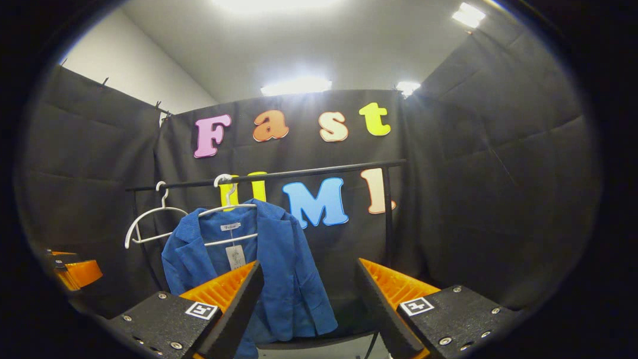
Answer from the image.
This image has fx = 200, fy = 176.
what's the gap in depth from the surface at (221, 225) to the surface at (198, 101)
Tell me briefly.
Roughly 1951 mm farther from the camera.
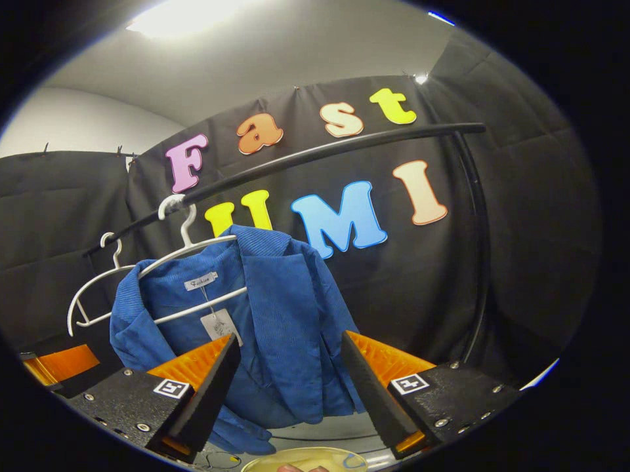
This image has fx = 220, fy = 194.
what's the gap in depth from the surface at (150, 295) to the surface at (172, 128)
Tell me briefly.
Roughly 1844 mm farther from the camera.
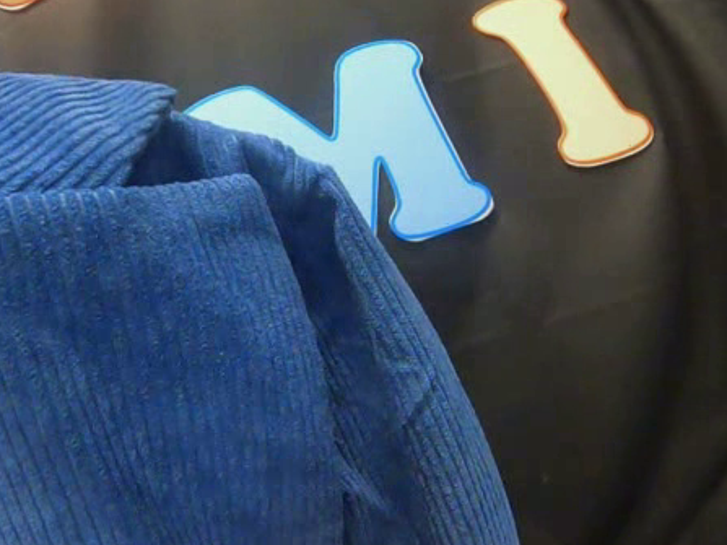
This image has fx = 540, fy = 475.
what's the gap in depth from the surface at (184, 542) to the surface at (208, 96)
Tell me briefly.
Roughly 552 mm farther from the camera.
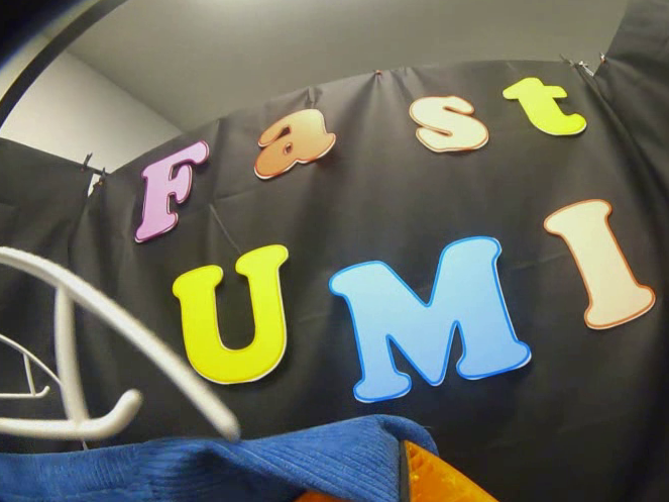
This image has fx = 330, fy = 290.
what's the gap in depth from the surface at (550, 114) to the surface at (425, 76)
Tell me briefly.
Roughly 168 mm farther from the camera.
